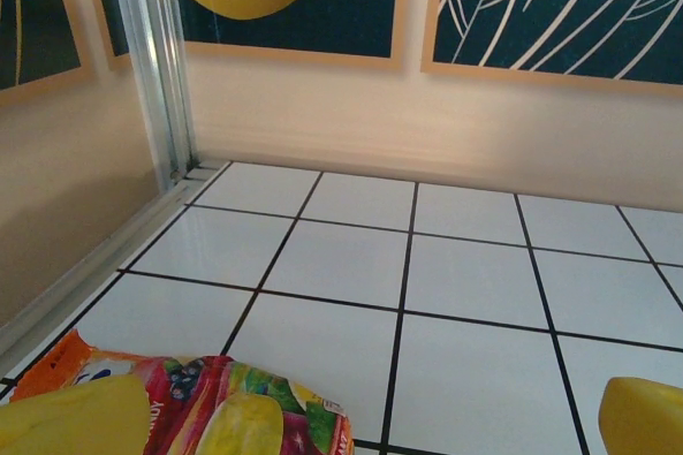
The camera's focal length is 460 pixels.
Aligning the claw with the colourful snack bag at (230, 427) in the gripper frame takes 53 mm to the left and 70 mm down.
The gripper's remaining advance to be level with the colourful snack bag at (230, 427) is 52 mm.
